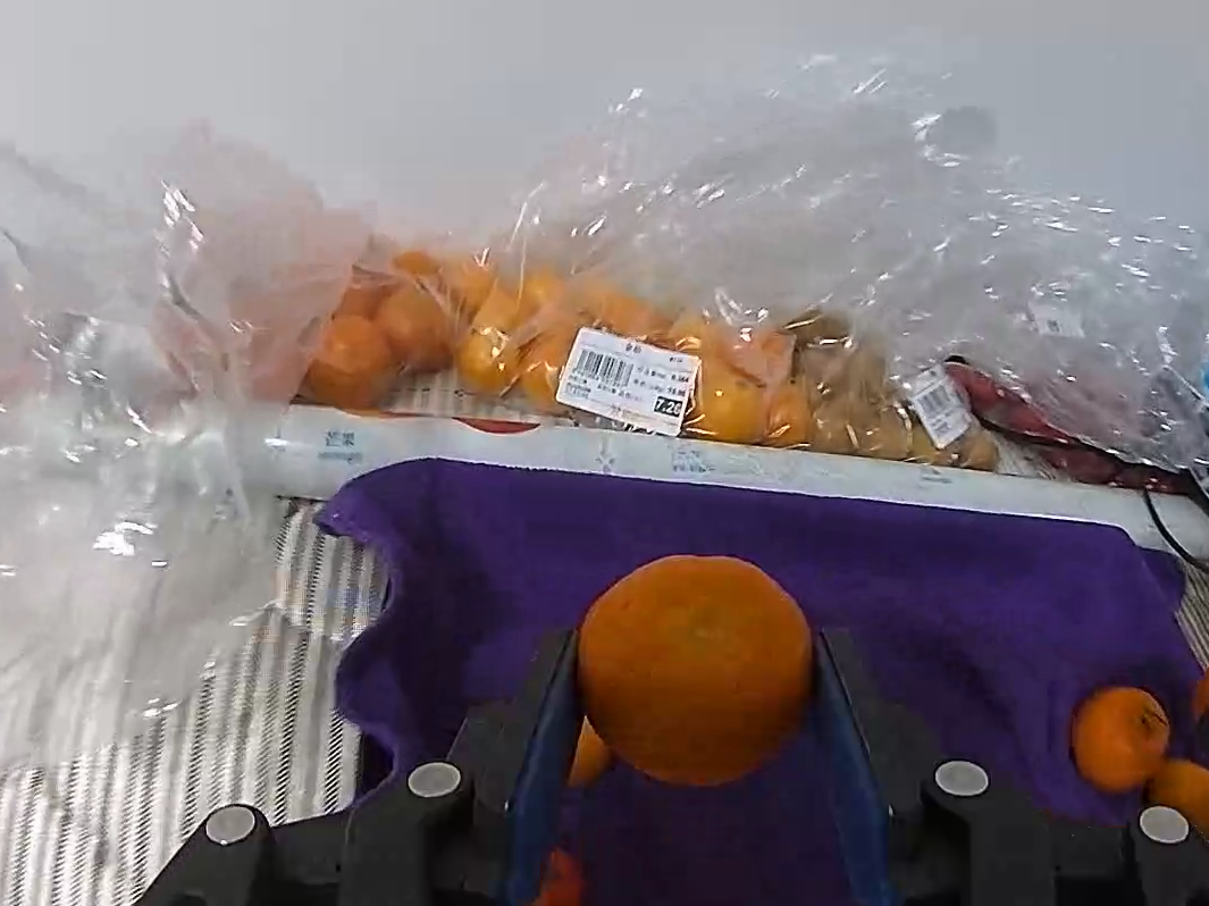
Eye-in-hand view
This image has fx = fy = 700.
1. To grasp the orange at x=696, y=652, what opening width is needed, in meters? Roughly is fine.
I'd say 0.04 meters.
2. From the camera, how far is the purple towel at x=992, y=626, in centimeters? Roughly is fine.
It's 28 centimeters away.
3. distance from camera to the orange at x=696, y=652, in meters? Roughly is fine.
The depth is 0.10 meters.
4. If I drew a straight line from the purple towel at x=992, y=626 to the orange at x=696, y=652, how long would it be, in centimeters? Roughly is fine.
22 centimeters
